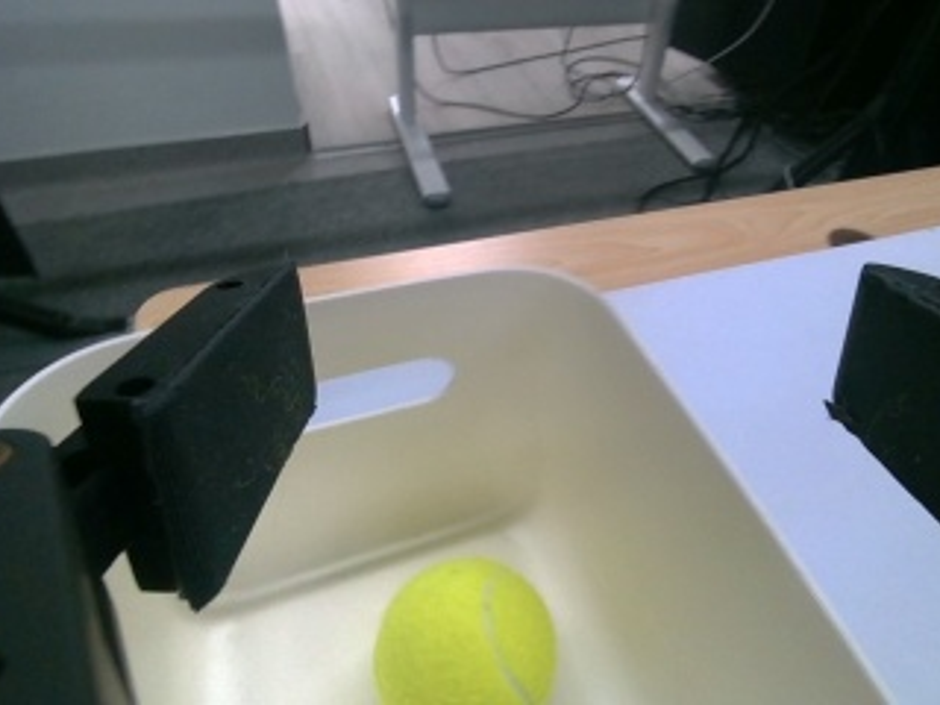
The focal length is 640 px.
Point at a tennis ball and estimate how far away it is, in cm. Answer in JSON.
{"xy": [468, 635], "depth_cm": 25.2}
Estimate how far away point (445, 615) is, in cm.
25.6
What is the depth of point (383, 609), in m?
0.282
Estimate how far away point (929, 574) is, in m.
0.317
